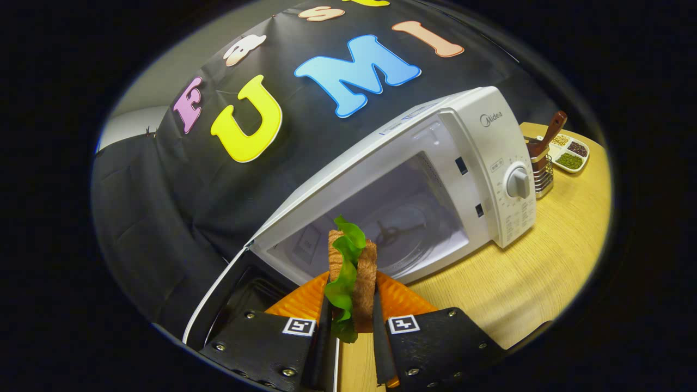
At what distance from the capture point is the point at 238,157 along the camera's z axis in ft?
1.711

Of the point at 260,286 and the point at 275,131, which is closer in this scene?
the point at 260,286

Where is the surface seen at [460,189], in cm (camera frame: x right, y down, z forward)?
(12.7, -1.3, 17.3)

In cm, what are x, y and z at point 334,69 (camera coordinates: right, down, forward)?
(-5.3, -47.1, 40.6)

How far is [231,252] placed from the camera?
2.280 feet

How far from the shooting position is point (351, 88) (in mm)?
432

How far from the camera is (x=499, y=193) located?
0.137m

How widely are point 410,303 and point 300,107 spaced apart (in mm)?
583

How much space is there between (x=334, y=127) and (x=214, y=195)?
0.603 m

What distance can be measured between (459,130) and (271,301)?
31.9cm

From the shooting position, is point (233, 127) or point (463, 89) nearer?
point (463, 89)

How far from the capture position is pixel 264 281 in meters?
0.204

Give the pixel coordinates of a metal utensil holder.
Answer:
[542, 163]

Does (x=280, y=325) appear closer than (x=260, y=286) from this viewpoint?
Yes

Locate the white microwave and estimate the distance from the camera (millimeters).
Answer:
[490, 158], 122 millimeters

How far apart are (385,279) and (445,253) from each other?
0.159 metres

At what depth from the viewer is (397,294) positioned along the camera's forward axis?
9.9 centimetres

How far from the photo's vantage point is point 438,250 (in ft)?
0.801

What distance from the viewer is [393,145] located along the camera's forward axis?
15.7 centimetres
